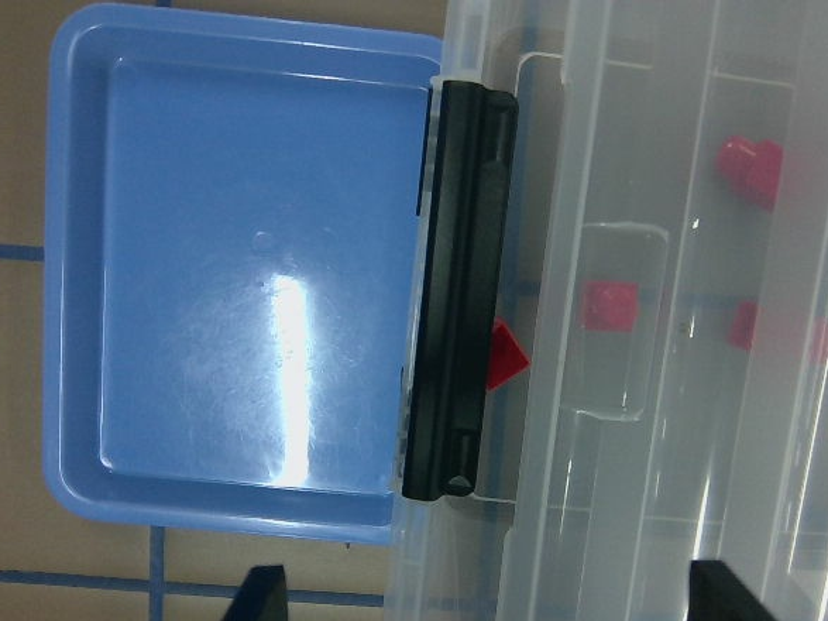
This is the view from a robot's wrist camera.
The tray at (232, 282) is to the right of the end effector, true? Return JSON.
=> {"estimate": false}
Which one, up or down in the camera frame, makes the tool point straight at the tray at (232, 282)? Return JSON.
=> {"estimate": "up"}
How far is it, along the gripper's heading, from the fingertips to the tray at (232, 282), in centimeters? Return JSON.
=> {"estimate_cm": 30}
